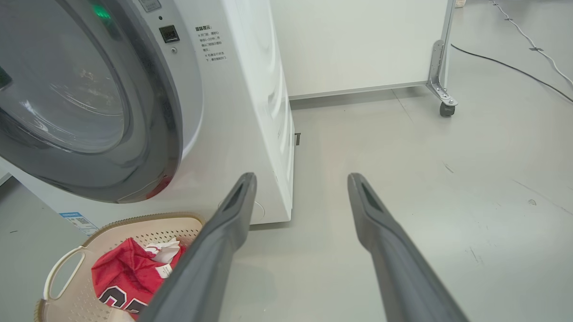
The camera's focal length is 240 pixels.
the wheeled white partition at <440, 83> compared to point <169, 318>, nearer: Point <169, 318>.
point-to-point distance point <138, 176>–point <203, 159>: 111 mm.
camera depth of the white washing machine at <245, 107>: 372 mm.
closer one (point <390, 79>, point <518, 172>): Point <518, 172>.
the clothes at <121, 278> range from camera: 384 mm.
